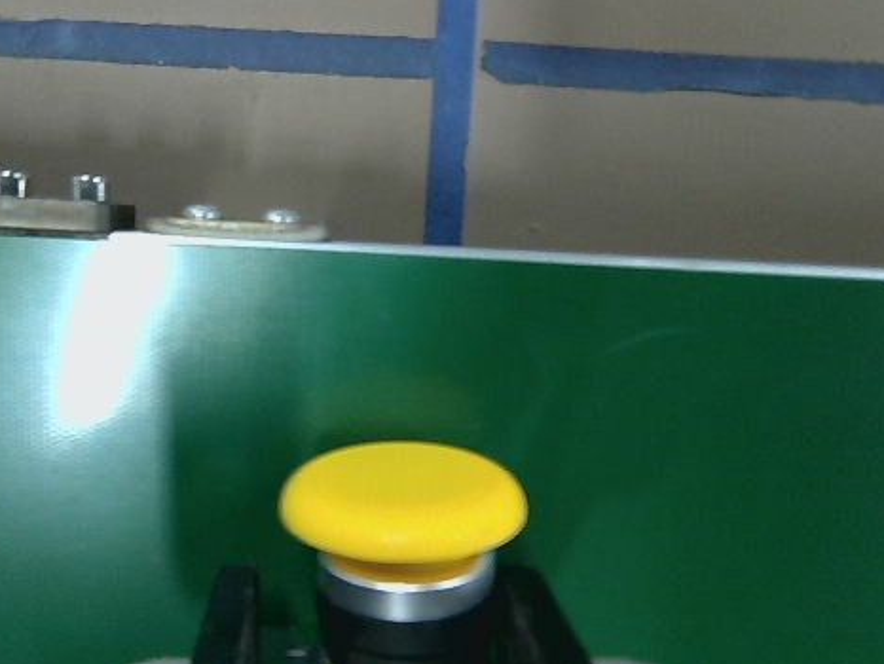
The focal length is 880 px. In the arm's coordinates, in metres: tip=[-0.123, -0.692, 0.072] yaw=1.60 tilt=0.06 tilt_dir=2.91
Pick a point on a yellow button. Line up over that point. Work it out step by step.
Yellow button: at (386, 503)
Where the gripper would land: (390, 614)
Error right in the picture ≈ -0.002 m
Error up in the picture ≈ 0.025 m
Picture right, in the arm's axes = (cos(yaw), sin(yaw)) = (cos(1.60), sin(1.60)) = (-0.029, 1.000)
Picture up, in the arm's axes = (-sin(yaw), cos(yaw)) = (-1.000, -0.029)
Move = error right * picture right + error up * picture up = -0.002 * (-0.029, 1.000) + 0.025 * (-1.000, -0.029) = (-0.025, -0.003) m
Target = tip + move = (-0.123, -0.692) + (-0.025, -0.003) = (-0.148, -0.695) m
Length of the move = sqrt((-0.025)^2 + (-0.003)^2) = 0.025 m
Lined up to begin with (within 0.02 m)? 0.025 >= 0.02, so no
